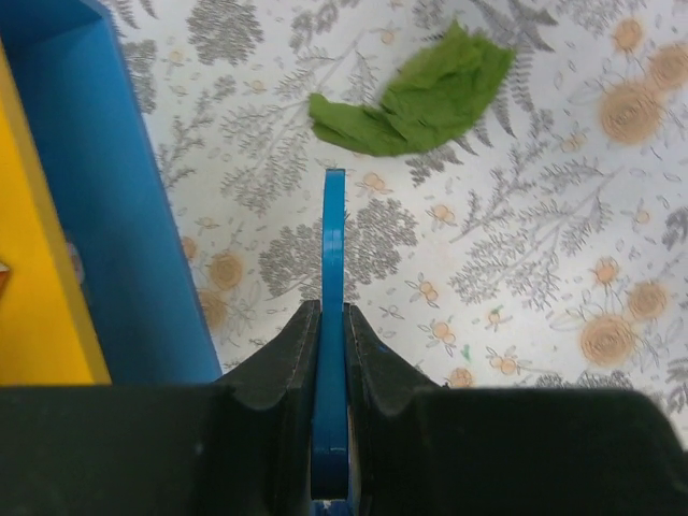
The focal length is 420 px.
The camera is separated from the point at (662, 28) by 301mm.
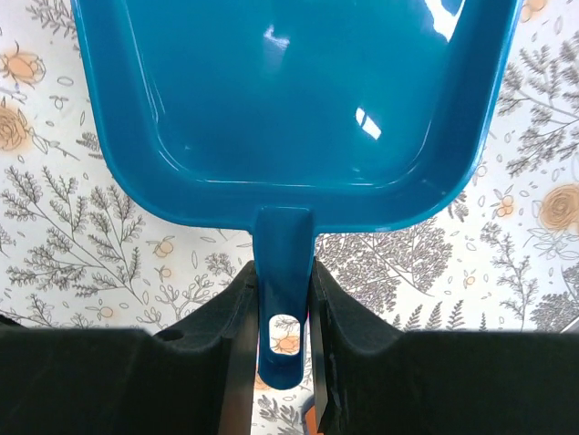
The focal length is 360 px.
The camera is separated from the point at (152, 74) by 120mm.
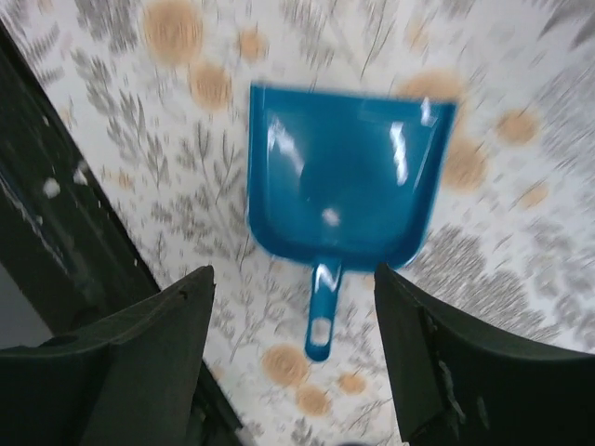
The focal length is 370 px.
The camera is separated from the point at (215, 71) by 240mm.
